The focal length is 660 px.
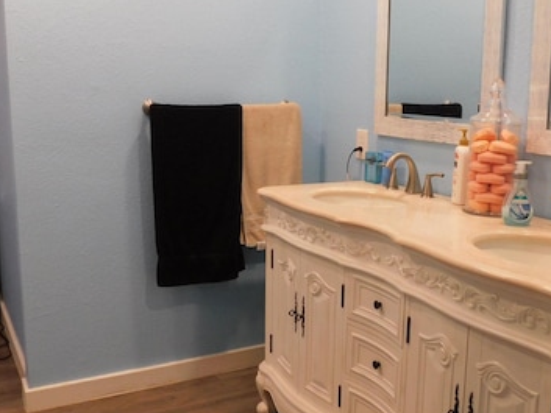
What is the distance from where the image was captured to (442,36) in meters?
2.30

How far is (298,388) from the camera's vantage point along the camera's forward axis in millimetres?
2262

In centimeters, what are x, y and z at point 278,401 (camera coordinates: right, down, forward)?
(1, 70, 237)

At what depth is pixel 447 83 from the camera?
2.29 meters

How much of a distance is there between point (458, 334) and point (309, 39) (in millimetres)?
1824

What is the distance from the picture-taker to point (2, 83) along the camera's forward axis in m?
2.72

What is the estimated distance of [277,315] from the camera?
2.40 m

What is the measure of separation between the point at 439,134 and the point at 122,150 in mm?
1258

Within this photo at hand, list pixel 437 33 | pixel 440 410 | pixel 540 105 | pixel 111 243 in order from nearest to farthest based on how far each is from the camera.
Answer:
pixel 440 410
pixel 540 105
pixel 437 33
pixel 111 243

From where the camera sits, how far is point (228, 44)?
2.82 m

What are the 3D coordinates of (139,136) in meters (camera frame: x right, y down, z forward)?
(-0.55, -0.29, 2.72)

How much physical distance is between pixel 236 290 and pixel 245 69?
1.00m

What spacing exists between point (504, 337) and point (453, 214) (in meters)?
0.67

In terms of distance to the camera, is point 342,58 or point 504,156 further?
point 342,58

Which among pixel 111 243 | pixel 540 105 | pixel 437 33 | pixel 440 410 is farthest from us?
pixel 111 243

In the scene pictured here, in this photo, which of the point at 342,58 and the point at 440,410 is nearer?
the point at 440,410

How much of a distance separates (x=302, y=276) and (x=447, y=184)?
62 centimetres

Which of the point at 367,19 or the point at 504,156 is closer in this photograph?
the point at 504,156

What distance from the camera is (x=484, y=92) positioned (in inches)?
83.4

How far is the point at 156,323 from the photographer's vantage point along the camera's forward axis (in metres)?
2.88

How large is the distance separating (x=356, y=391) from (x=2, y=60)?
1859mm

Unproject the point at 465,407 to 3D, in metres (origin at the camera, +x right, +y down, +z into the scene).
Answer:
(0.44, 0.47, 1.51)

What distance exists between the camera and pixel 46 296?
266 centimetres
